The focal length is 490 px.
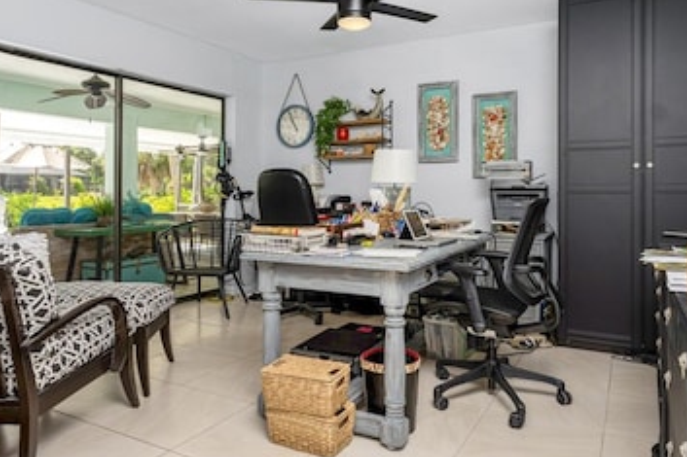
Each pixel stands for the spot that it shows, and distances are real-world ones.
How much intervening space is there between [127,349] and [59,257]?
80.0 inches

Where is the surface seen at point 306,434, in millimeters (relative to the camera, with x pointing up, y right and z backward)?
(-878, -156, -2215)

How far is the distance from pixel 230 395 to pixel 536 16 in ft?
12.5

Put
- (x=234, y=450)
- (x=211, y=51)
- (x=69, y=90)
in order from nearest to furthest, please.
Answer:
(x=234, y=450), (x=69, y=90), (x=211, y=51)

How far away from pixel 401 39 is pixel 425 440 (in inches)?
150

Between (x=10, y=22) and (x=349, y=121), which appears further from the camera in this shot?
(x=349, y=121)

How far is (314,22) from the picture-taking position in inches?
169

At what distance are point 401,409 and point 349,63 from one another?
3931mm

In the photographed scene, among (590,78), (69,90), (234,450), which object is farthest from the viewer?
(69,90)

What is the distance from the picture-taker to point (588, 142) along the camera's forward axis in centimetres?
350

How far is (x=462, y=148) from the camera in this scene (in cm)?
469

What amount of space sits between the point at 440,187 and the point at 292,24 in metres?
2.09

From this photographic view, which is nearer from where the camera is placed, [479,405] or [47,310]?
[47,310]

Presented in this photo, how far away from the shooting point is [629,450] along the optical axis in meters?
2.20

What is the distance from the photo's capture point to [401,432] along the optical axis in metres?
2.26

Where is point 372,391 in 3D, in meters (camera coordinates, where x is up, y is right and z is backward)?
(-0.76, 0.14, -2.41)

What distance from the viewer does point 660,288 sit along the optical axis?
2094 millimetres

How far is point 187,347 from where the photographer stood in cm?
372

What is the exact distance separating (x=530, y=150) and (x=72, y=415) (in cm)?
388

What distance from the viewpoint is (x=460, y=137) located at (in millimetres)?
4686

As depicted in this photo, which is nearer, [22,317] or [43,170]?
[22,317]

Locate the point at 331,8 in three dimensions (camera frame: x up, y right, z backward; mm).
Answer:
(1842, -94, -3949)

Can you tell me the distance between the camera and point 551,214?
4223mm
